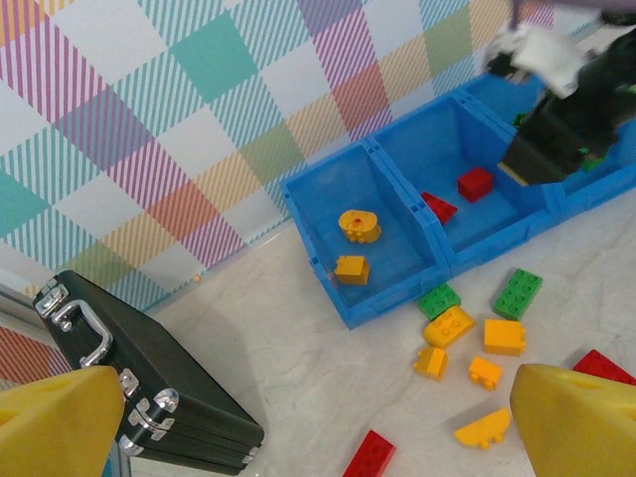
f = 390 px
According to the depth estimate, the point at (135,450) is 34 cm from the camera.
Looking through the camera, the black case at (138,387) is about 36 cm away.
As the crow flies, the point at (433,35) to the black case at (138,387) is 65 cm.
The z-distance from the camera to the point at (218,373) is 59 cm.
